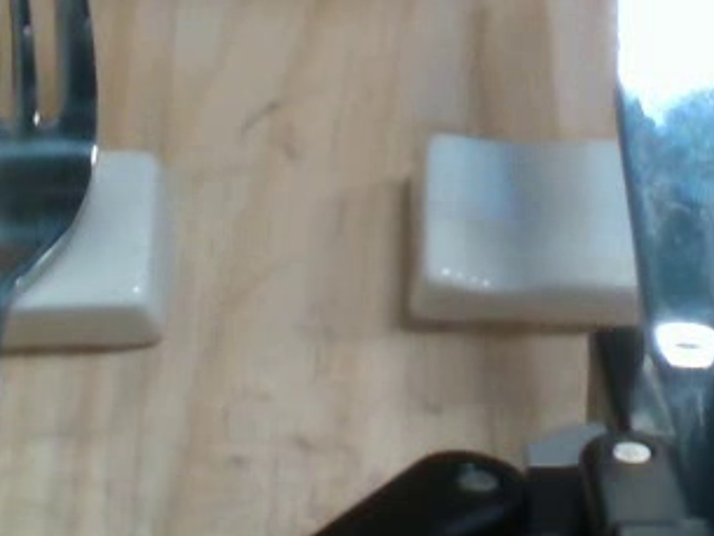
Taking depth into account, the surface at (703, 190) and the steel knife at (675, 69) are 1.7 centimetres apart.
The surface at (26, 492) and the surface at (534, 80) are 12.5 centimetres apart.
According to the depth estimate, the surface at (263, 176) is 27.6 centimetres from the camera.
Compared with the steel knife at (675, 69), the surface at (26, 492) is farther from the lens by 6.5 centimetres.
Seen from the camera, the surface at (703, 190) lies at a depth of 18.1 centimetres.
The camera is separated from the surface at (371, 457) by 25.2 centimetres.
